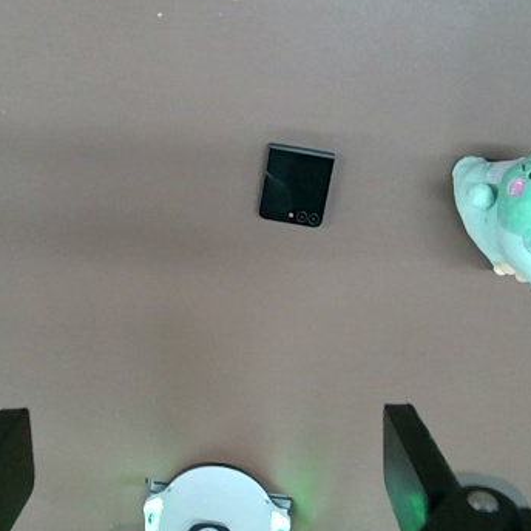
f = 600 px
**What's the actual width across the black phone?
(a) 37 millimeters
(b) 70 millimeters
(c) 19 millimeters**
b

